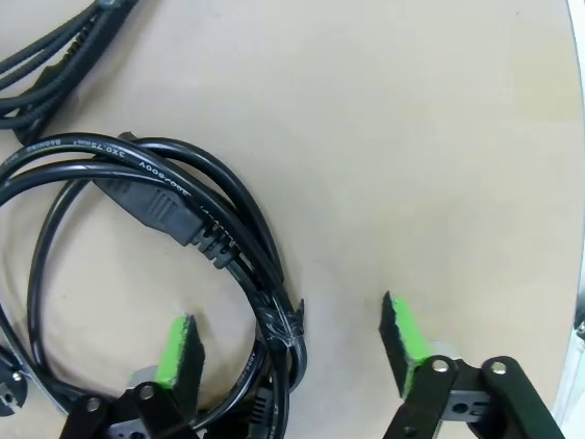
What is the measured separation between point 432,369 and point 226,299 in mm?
88

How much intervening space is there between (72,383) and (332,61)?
200 mm

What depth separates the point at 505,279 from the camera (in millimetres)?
153

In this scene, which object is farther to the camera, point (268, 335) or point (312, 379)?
point (312, 379)

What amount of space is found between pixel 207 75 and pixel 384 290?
0.111m

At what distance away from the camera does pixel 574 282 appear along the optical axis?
155mm

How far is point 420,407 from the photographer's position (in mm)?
84

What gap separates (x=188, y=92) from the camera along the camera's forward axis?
13.2 centimetres

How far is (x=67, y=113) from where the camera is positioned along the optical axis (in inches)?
5.22

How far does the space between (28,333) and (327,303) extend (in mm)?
153

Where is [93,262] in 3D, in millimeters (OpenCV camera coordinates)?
(-87, 18, 148)

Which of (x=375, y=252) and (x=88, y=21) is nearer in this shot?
(x=88, y=21)

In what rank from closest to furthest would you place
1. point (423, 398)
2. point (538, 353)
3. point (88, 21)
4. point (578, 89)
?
1. point (423, 398)
2. point (88, 21)
3. point (578, 89)
4. point (538, 353)

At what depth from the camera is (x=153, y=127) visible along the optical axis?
0.135m

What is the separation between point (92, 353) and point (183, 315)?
0.058 meters

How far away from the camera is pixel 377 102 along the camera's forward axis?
0.134 metres

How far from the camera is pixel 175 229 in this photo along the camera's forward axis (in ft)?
0.425

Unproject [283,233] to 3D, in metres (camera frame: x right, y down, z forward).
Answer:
(-0.003, 0.005, 0.146)

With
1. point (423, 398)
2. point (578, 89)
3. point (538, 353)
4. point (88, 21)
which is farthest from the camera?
point (538, 353)

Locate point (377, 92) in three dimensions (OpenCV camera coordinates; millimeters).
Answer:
(32, -48, 133)

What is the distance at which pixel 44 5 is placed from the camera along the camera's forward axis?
12.0 centimetres

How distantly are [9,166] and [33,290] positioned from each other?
66mm

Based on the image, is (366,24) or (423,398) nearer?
(423,398)
